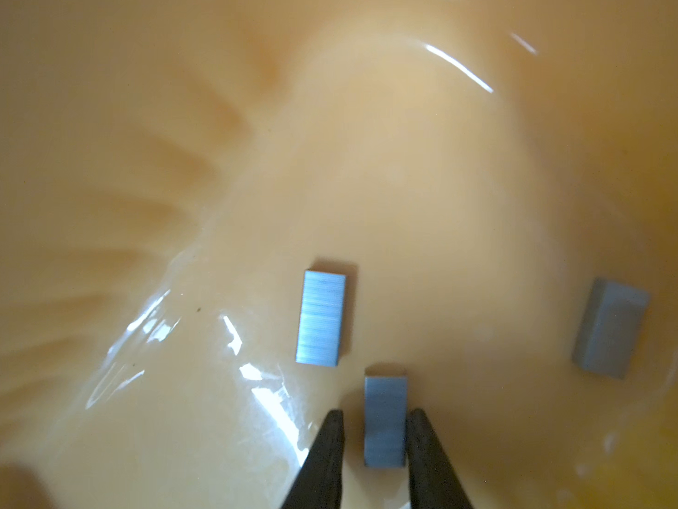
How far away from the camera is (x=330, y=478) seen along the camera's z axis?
71 millimetres

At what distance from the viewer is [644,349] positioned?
0.279 ft

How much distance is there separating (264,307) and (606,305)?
10.4 centimetres

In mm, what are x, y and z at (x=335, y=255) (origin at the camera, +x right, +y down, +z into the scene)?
(0, 0, 98)

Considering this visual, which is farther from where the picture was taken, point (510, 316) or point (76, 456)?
point (76, 456)

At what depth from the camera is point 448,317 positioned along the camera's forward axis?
0.094 m

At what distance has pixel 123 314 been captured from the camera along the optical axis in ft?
0.357

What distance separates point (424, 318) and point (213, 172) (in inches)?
3.05

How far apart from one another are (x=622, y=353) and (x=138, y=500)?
0.160m

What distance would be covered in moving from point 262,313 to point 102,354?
0.176ft

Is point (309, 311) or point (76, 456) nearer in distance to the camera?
point (309, 311)

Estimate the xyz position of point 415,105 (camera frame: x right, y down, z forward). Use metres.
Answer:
(0.023, -0.042, 0.089)

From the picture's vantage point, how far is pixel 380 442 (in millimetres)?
94

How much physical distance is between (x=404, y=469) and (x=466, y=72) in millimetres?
116

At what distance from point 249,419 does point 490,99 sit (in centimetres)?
11.8

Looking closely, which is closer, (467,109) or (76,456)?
(467,109)

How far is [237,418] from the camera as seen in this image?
0.347ft

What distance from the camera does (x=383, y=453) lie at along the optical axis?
9.4 cm

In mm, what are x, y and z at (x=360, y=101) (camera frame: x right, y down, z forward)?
(7, -43, 92)

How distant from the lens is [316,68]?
0.305 feet

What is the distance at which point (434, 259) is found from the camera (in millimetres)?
93
